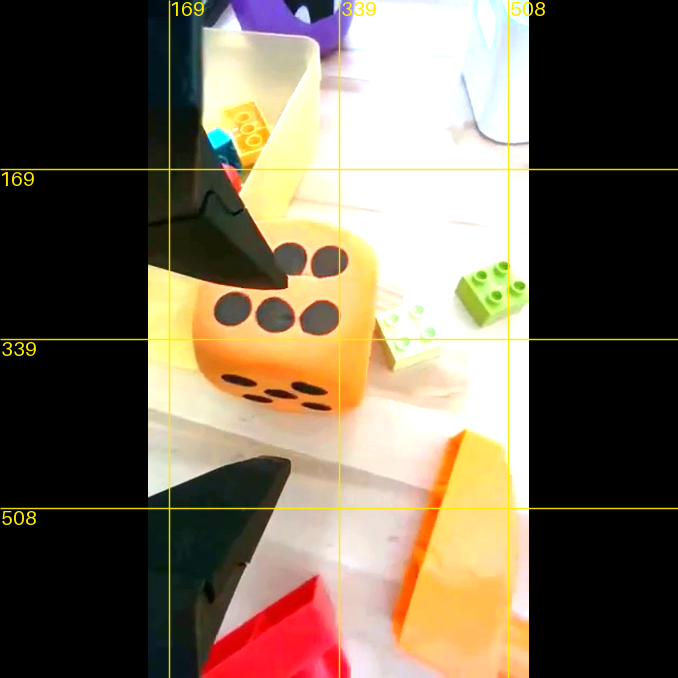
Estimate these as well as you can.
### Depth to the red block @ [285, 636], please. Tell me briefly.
The camera is 13.8 centimetres from the red block @ [285, 636].

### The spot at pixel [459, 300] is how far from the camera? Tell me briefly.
Estimated at 22.9 centimetres.

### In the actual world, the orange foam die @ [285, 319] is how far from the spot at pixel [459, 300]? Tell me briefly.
About 13.7 centimetres.

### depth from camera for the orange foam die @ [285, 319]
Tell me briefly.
Estimated at 14.2 centimetres.

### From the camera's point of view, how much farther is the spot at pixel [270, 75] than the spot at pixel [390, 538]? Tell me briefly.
It's 9.8 centimetres deeper.

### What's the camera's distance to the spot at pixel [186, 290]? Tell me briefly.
It's 24.8 centimetres away.

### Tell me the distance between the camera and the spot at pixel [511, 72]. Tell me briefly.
It's about 23.6 centimetres away.

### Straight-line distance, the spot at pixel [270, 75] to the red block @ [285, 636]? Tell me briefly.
Around 36.3 centimetres.

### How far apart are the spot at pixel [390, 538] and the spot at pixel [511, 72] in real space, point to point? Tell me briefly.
Roughly 31.0 centimetres.

